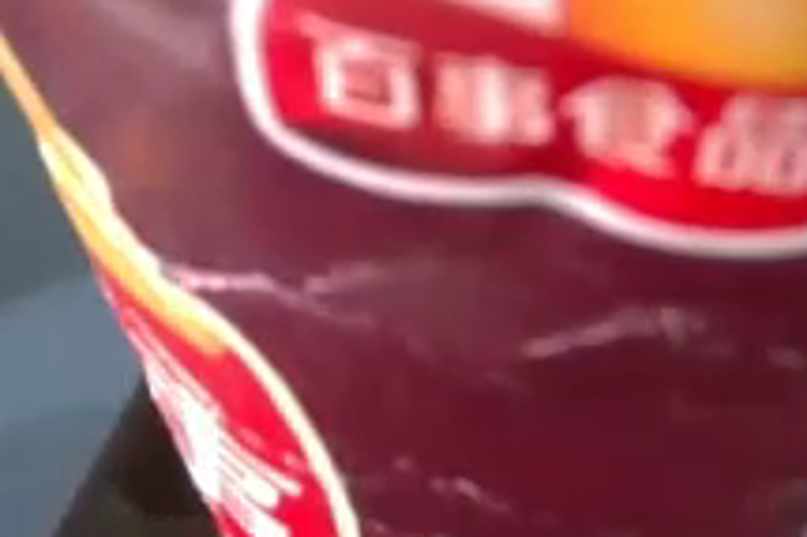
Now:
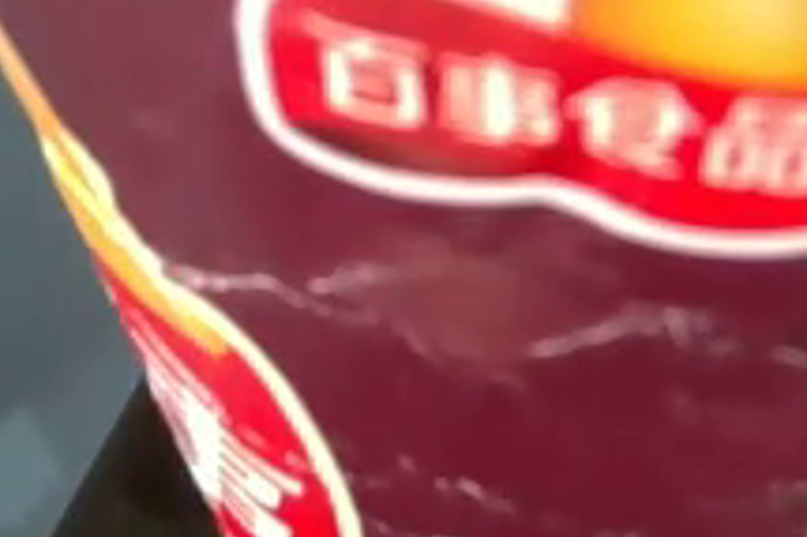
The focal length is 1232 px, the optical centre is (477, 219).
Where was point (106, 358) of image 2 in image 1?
hidden
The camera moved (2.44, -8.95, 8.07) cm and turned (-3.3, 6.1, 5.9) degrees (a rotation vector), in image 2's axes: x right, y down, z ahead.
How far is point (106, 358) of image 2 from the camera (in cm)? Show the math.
In image 1: hidden, so can't triangulate
Estimated depth ≈ 27.9 cm
